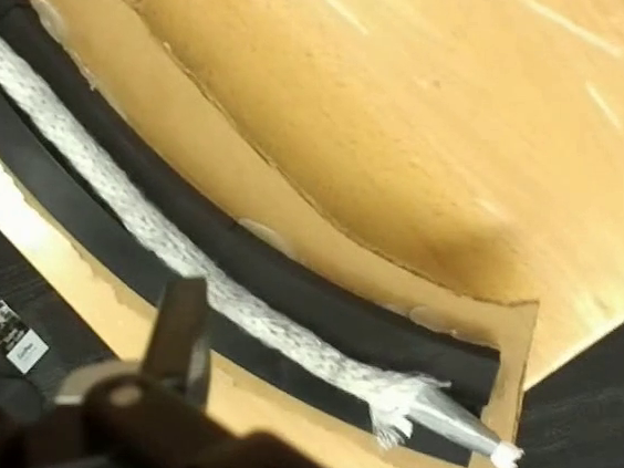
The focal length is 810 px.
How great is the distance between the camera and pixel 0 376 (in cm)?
157.6

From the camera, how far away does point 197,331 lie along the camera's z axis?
0.131 metres

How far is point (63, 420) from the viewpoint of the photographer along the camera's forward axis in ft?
0.368

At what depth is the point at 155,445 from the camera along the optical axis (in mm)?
101

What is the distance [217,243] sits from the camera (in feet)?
1.567
